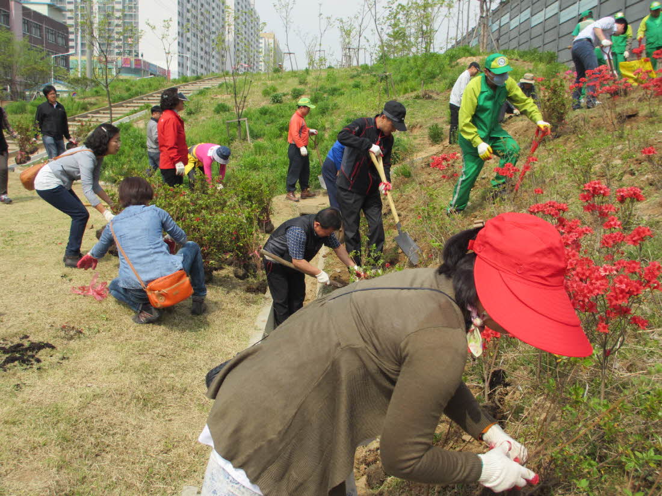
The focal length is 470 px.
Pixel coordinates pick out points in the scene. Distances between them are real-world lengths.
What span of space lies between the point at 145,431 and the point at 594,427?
7.99 feet

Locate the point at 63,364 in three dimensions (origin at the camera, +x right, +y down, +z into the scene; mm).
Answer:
(-1888, 820, 3309)

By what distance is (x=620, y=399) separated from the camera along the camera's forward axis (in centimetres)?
161

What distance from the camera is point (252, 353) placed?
1430 mm

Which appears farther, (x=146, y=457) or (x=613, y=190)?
(x=613, y=190)

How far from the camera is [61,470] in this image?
8.07 feet

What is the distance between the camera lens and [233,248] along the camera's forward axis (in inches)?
202

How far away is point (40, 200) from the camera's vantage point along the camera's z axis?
798 centimetres

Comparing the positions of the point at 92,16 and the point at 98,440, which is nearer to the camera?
the point at 98,440

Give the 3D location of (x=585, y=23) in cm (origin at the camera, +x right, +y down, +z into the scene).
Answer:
(421, -373, 777)

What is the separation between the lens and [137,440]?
279 centimetres

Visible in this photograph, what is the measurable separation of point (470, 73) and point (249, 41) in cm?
879

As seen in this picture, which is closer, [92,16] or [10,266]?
[10,266]

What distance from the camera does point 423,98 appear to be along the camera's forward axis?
42.4ft

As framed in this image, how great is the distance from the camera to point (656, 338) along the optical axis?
241 centimetres

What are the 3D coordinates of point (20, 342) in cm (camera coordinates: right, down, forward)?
(-229, 70, 345)

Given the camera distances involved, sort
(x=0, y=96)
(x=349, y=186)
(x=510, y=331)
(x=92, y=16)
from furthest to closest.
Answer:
(x=0, y=96), (x=92, y=16), (x=349, y=186), (x=510, y=331)

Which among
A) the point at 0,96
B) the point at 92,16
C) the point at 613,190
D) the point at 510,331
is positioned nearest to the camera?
the point at 510,331

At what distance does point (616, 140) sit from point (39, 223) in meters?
7.50

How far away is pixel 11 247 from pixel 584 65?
8.55m

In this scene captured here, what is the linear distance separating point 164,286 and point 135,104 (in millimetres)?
17249

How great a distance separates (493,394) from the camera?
2553 millimetres

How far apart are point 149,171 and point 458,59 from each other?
40.6 feet
